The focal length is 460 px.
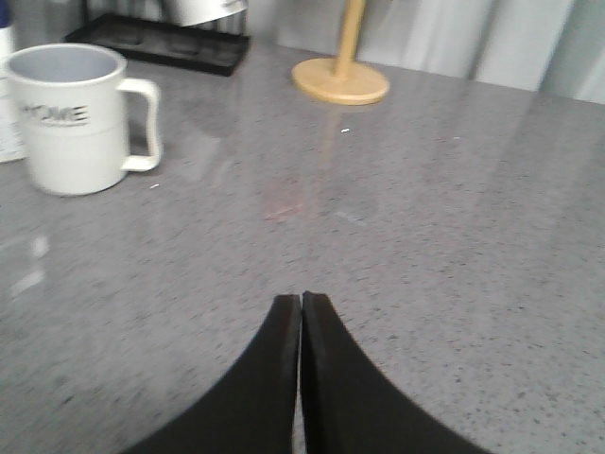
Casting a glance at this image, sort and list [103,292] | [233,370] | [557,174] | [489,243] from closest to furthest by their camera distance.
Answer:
[233,370]
[103,292]
[489,243]
[557,174]

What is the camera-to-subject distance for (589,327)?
13.31 inches

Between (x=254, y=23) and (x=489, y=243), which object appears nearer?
(x=489, y=243)

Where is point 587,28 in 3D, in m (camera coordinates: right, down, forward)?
(0.411, -0.267, 0.669)

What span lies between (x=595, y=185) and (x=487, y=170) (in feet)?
0.396

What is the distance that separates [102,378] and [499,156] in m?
0.468

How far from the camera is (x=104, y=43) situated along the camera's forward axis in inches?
25.56

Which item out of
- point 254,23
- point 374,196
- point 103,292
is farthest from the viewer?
point 254,23

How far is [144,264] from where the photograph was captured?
329 mm

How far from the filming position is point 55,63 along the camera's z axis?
0.392m

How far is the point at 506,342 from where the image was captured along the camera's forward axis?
0.315 metres

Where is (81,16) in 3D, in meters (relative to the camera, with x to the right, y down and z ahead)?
(-0.327, -0.299, 0.705)

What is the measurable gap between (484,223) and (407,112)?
232 mm

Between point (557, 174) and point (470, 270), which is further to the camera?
point (557, 174)

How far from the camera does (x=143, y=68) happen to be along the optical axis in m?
0.614

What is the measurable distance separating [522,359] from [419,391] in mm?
81

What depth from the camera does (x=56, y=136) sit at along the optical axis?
1.135 feet

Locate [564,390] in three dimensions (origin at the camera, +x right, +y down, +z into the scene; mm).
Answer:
(164, 108, 291)

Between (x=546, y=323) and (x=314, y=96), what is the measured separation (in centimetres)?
39.3

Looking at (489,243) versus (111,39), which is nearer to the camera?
(489,243)

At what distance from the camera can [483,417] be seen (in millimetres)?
268

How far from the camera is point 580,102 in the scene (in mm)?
708

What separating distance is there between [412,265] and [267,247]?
0.377ft
